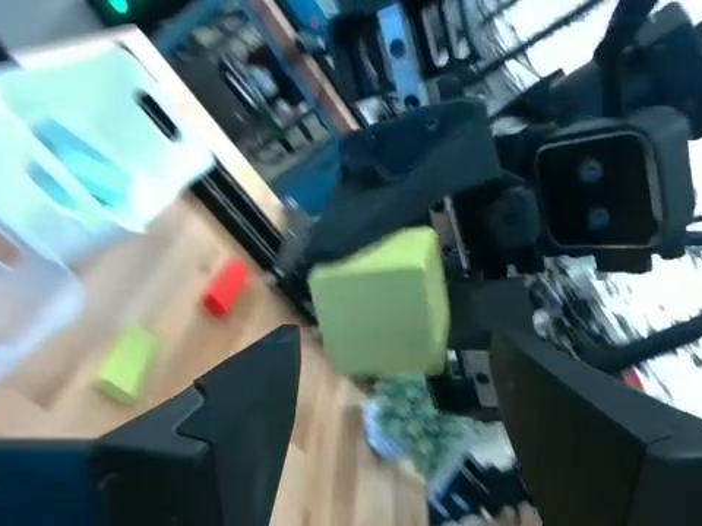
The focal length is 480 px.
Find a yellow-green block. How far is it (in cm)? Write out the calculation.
Pixel: (122, 374)
Edges: (108, 356), (148, 371)
Span in the image = √((148 - 108)² + (371 - 356)²) = 43 px
True span ≈ 3.5 cm
Distance from the camera = focal length × true span / span in the image = 480 × 3.5 / 43 = 39.1 cm
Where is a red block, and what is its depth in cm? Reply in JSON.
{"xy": [230, 279], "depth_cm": 54.8}
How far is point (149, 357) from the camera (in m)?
0.41
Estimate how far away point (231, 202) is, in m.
0.62
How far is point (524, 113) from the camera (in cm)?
22.4
